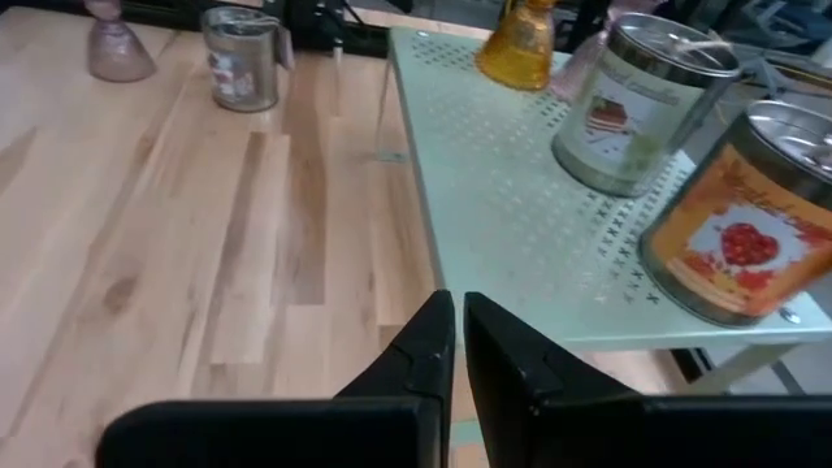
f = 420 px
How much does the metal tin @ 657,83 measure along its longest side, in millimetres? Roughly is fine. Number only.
112
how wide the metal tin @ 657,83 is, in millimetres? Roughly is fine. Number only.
65
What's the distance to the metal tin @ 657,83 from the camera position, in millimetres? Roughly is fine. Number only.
226
